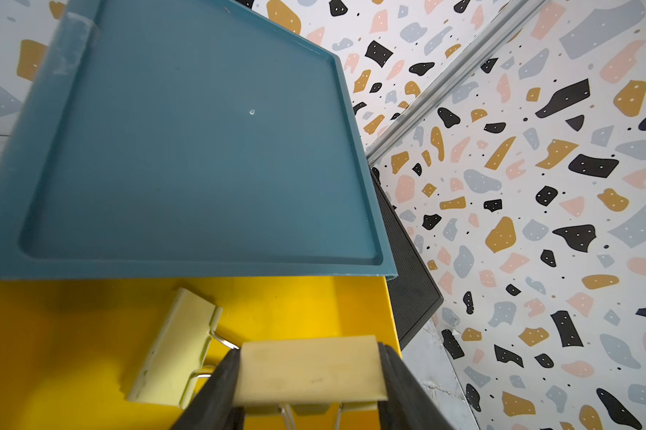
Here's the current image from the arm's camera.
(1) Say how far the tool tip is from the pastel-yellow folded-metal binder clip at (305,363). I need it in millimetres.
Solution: 18 millimetres
